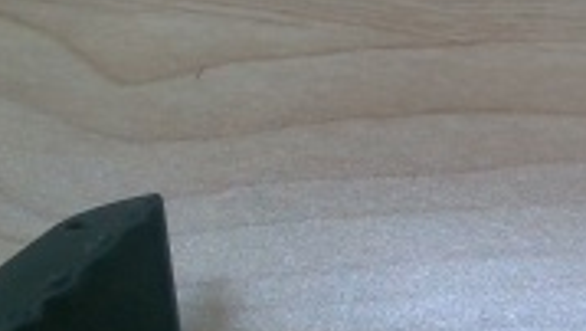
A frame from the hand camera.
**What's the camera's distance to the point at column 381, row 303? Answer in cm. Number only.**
10.1

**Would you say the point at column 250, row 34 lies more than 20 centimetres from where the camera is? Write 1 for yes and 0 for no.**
0

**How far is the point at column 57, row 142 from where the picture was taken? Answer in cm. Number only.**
12.4

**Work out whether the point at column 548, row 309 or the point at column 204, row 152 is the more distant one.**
point at column 204, row 152

